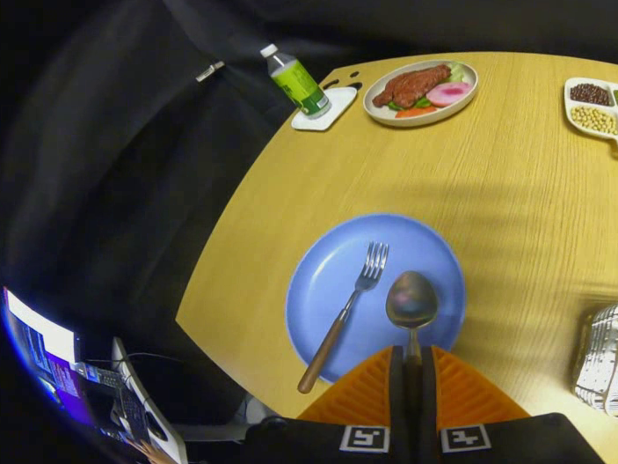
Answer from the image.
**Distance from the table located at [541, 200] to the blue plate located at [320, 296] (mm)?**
277 millimeters

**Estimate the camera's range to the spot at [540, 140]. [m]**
0.252 meters

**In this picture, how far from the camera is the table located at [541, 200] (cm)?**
22.5 centimeters

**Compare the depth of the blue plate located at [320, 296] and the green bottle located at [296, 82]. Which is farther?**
The green bottle

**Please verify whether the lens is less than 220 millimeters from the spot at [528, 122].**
Nope

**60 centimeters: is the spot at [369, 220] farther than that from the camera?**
Nope

